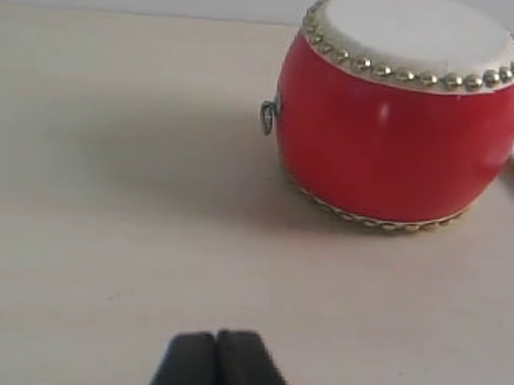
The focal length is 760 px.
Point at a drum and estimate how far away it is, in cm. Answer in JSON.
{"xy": [394, 112], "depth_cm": 38.4}
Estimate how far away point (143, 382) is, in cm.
33.5
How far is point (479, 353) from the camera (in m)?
0.367
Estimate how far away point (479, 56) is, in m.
0.393
